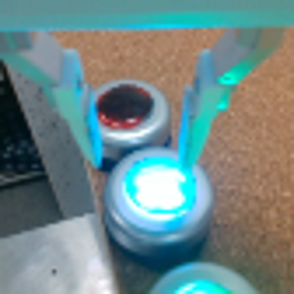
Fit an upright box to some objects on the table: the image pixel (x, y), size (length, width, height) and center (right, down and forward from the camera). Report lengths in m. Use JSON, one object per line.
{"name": "silver round push light", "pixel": [162, 208], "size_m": [0.067, 0.060, 0.046], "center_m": [0.006, 0.039, 0.233]}

